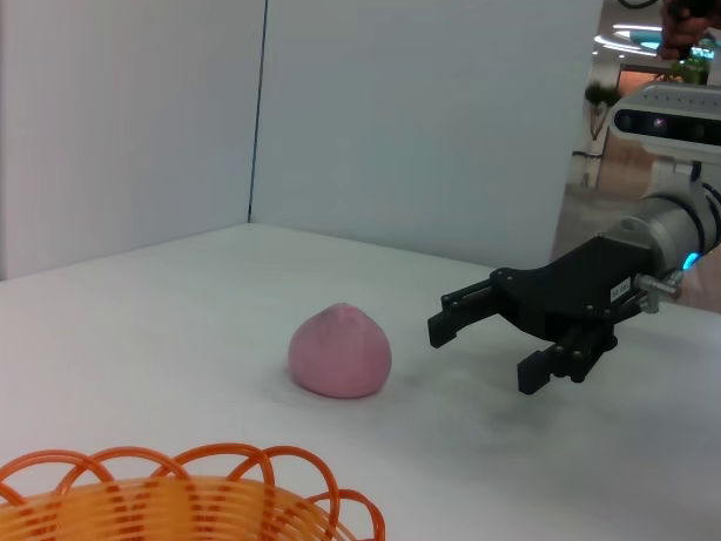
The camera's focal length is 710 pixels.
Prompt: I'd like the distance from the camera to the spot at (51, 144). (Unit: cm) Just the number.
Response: 58

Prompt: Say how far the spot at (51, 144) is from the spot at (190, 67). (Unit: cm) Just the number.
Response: 19

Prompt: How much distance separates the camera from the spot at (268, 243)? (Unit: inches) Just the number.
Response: 31

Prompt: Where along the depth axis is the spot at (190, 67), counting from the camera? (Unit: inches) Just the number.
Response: 28

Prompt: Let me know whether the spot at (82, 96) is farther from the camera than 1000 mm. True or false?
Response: false

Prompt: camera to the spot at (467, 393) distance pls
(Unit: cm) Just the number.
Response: 45

